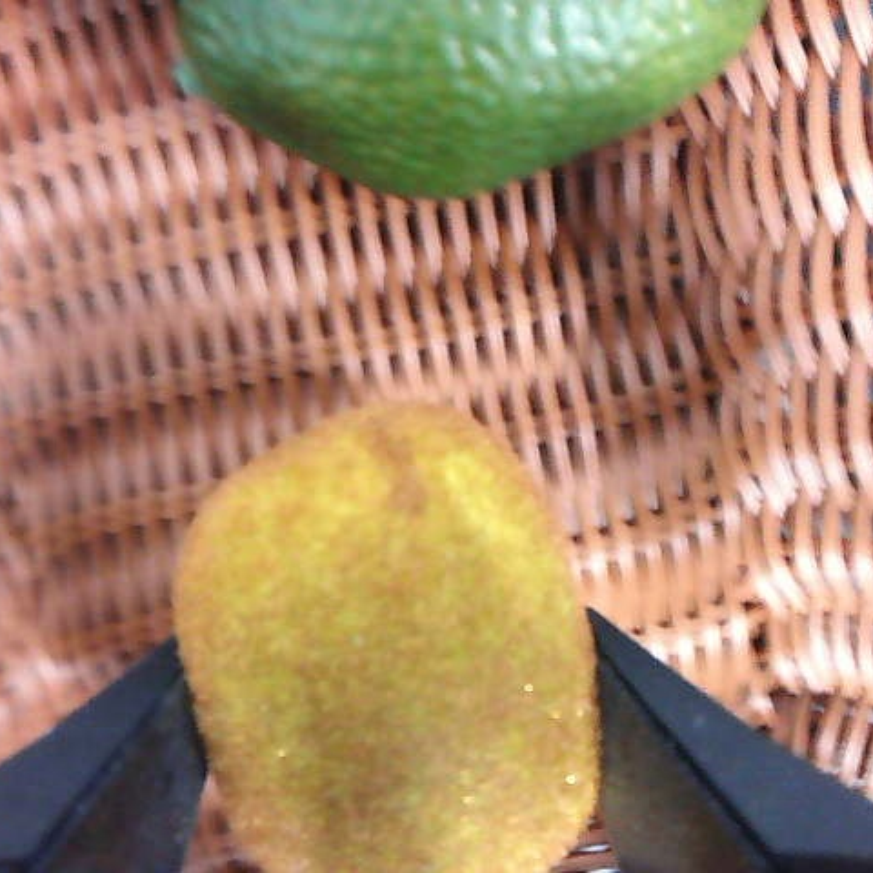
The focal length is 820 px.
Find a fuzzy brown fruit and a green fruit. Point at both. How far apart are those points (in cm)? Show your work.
Fuzzy brown fruit: at (388, 637), depth ≈ 9.8 cm
Green fruit: at (461, 82), depth ≈ 10.4 cm
Difference across the image ≈ 6.9 cm
Depth difference = 10.4 − 9.8 = 0.6 cm
Distance = √(difference across the image² + depth difference²) = √(6.9² + 0.6²) = 6.9 cm
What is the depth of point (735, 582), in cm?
15.1
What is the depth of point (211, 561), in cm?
10.3
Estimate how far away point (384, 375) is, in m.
0.149
